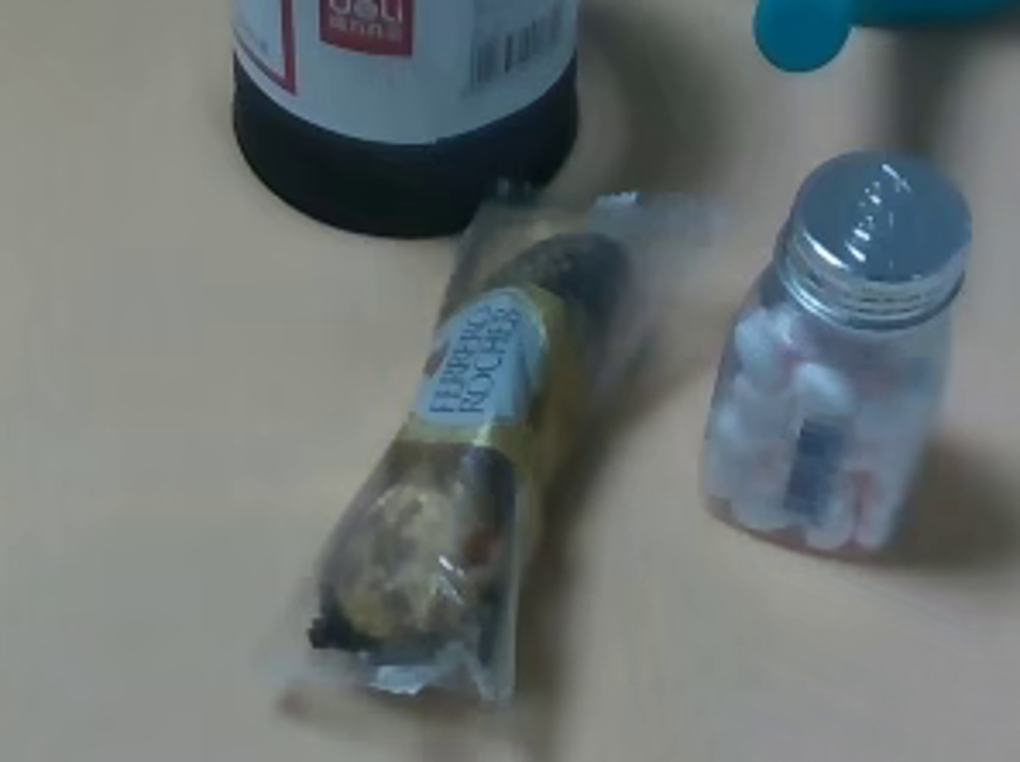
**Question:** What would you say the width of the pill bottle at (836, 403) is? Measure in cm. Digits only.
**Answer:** 3.9

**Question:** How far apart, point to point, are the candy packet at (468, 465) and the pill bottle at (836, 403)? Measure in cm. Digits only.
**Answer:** 6.9

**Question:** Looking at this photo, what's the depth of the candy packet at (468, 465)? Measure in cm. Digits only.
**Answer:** 39.6

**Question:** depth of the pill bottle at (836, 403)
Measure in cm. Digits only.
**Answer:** 38.6

